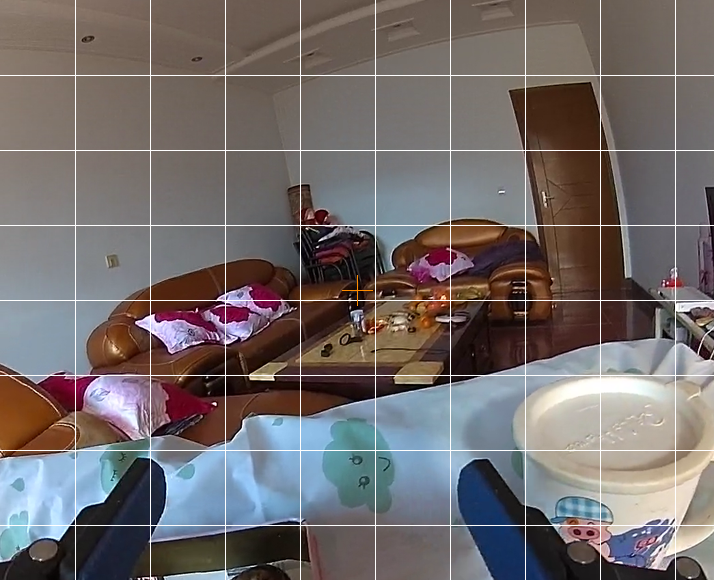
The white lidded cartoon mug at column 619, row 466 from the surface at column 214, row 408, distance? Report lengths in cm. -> Estimated: 155 cm.
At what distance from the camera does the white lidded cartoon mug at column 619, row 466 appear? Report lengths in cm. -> It's about 13 cm away.
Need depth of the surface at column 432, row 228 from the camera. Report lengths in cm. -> Looks like 403 cm.
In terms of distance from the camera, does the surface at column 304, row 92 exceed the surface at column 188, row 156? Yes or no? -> yes
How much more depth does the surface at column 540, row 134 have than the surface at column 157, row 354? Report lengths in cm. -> Roughly 165 cm farther from the camera.
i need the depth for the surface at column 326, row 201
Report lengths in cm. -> It's roughly 466 cm from the lens.
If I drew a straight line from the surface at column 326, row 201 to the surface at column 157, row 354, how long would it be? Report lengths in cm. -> ~297 cm
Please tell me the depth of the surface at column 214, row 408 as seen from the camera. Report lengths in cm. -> About 149 cm from the camera.
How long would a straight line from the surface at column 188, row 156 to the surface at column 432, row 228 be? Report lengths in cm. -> 236 cm or so.
